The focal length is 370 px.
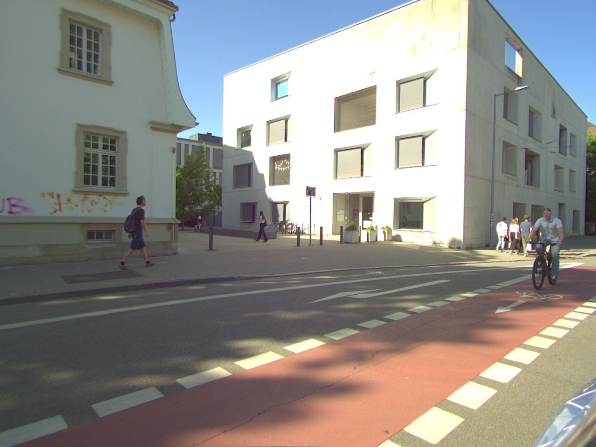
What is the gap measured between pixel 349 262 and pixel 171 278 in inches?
247

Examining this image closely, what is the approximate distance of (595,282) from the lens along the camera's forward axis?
952 cm

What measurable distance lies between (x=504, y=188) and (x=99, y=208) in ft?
73.6

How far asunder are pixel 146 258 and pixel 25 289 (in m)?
3.27

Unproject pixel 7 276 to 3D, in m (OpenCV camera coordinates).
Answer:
(-6.47, 1.14, 7.98)

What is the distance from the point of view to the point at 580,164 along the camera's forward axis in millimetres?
37212

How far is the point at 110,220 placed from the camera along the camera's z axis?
11.0m

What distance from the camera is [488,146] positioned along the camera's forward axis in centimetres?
2157

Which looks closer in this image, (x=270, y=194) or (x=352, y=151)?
(x=352, y=151)

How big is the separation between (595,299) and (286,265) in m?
7.38

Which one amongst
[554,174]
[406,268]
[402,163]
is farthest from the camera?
[554,174]

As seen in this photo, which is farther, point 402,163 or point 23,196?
point 402,163

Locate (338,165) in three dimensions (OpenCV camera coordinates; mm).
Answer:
(2834, -3921, 26301)

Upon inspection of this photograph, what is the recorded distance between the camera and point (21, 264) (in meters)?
9.44

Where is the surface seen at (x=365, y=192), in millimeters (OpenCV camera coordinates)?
(4743, -2108, 26453)

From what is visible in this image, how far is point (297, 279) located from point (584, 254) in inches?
713

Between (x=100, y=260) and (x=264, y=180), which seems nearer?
(x=100, y=260)

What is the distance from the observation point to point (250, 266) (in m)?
10.9

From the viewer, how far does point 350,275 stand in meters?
10.2

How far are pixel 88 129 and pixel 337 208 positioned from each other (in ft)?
60.1

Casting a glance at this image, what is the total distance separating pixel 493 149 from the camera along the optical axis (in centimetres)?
2199

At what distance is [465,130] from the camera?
19684mm

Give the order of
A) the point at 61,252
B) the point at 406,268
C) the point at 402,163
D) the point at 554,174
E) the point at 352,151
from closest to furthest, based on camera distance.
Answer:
1. the point at 61,252
2. the point at 406,268
3. the point at 402,163
4. the point at 352,151
5. the point at 554,174
